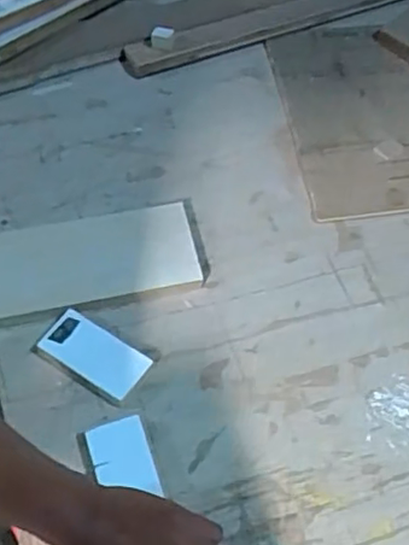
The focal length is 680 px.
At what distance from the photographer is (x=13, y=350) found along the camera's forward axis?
628mm

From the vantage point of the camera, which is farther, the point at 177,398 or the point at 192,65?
the point at 192,65

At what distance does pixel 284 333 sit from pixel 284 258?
3.43 inches

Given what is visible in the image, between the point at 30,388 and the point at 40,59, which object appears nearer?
the point at 30,388

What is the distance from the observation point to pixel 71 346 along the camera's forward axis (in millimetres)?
616

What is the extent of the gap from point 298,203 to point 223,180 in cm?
8.4

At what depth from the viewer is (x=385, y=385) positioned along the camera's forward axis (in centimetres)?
62.2

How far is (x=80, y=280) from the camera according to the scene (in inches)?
25.42

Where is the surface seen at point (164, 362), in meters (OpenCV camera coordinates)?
(-0.037, 0.083, 0.627)

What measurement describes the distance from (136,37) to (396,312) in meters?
0.445

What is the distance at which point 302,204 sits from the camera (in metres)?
0.734

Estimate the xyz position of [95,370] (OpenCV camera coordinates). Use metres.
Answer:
(-0.096, 0.087, 0.604)

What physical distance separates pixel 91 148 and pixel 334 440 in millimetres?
404

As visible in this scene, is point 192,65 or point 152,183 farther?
point 192,65

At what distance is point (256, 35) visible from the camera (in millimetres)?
847

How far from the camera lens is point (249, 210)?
2.391ft

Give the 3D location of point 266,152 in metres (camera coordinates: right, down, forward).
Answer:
(0.068, -0.132, 0.765)

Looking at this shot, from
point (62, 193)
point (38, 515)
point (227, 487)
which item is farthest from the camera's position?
point (62, 193)

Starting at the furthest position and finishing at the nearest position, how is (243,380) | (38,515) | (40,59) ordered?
(40,59) → (243,380) → (38,515)

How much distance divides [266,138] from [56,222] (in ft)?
0.824

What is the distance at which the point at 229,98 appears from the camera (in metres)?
0.798

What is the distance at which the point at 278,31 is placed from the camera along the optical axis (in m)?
0.856

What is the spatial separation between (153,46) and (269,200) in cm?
23.7
